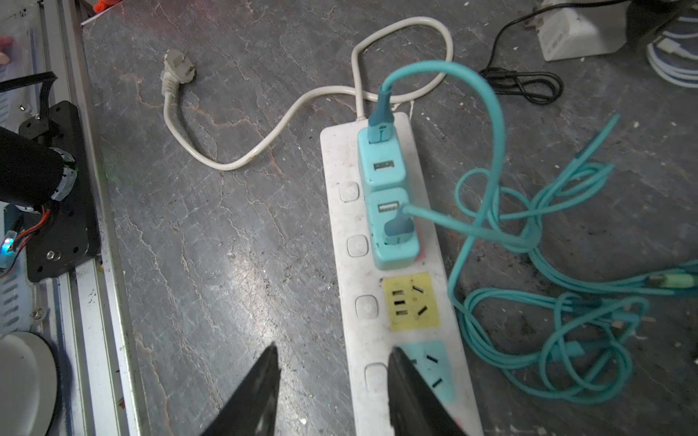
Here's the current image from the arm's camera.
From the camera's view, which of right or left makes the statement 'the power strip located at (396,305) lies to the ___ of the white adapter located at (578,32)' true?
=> Left
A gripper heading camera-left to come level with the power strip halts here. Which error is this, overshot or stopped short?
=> Overshot
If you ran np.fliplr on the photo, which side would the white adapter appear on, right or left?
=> Left
